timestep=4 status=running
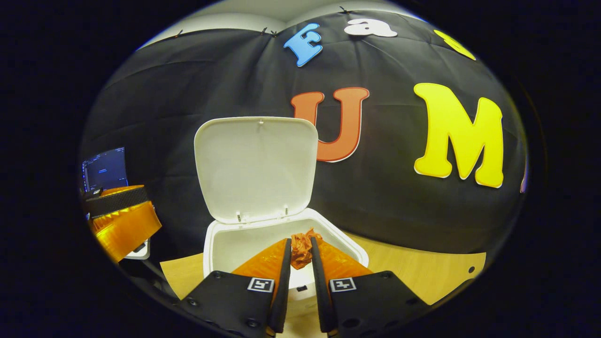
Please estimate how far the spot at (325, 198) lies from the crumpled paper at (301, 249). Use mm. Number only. 434
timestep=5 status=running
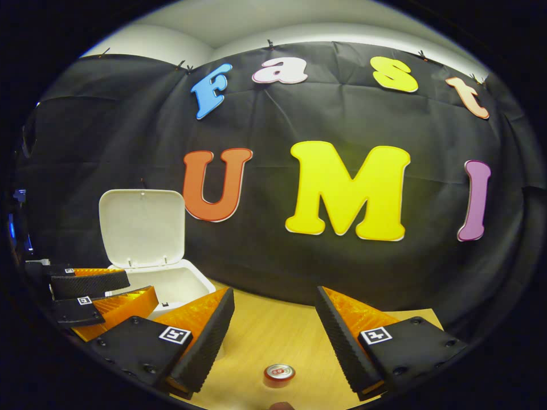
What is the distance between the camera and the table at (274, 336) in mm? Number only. 417
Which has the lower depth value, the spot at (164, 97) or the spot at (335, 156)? spot at (335, 156)
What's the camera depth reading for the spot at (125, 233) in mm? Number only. 294
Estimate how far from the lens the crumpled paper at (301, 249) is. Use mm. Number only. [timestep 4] 130
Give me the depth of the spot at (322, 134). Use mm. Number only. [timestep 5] 511
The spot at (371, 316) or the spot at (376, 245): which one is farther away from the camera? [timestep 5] spot at (376, 245)
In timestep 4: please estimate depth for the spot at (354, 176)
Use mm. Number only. 466
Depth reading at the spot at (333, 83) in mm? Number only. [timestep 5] 511
